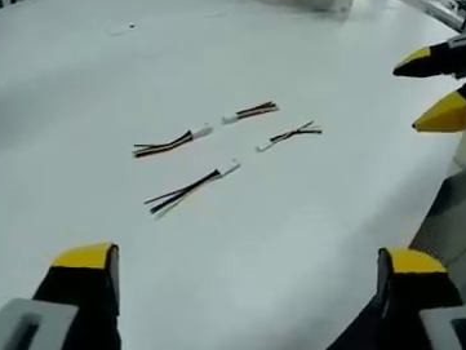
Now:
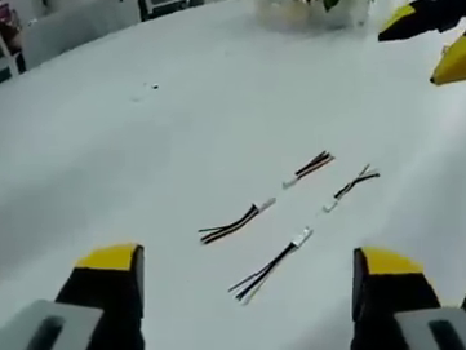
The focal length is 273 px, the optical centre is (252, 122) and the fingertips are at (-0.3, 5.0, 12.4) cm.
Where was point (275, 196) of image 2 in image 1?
[212, 127]
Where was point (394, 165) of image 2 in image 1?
[338, 129]
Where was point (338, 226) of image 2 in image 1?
[267, 167]
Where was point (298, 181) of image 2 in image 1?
[238, 120]
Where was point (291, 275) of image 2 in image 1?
[209, 199]
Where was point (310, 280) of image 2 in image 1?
[228, 208]
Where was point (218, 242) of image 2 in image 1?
[149, 157]
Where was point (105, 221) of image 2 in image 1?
[53, 130]
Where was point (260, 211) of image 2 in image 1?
[194, 137]
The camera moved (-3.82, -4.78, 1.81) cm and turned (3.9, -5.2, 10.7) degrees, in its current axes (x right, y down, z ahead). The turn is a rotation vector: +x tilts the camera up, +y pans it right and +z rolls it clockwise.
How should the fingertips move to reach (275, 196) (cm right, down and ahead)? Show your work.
Same point in image 1: (212, 127)
Lens distortion: small
Corrected for the turn = (212, 127) rotated by (-3.9, 5.2, -10.7) degrees = (240, 150)
Parallax in y = 150 − 196 = -46 px
Pixels from centre = 150 − 122 = 28 px
Depth = (focal length × move down − pixels from centre × move ahead) ÷ parallax = (273 × (-4.78) − 28 × 1.81) ÷ (-46) = (-1304.94 − 50.68) ÷ (-46) = -1355.62 ÷ (-46) = 29.5 cm
Right of the camera ≈ 2.5 cm
Down from the camera ≈ 8.3 cm
Offset = (right, down, depth) − fingertips = (2.5, 8.3, 29.5) − (-0.3, 5.0, 12.4) = (2.8, 3.3, 17.1) cm
Would the fingertips close on that exact spot? no
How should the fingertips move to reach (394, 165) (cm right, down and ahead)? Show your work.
Same point in image 1: (338, 129)
Lens distortion: too large to triangulate
Depth by eye ≈ 31.7 cm
Right of the camera ≈ 18.4 cm
Down from the camera ≈ 5.7 cm
Offset = (right, down, depth) − fingertips = (18.4, 5.7, 31.7) − (-0.3, 5.0, 12.4) = (18.7, 0.7, 19.3) cm
Would the fingertips close on that exact spot? no
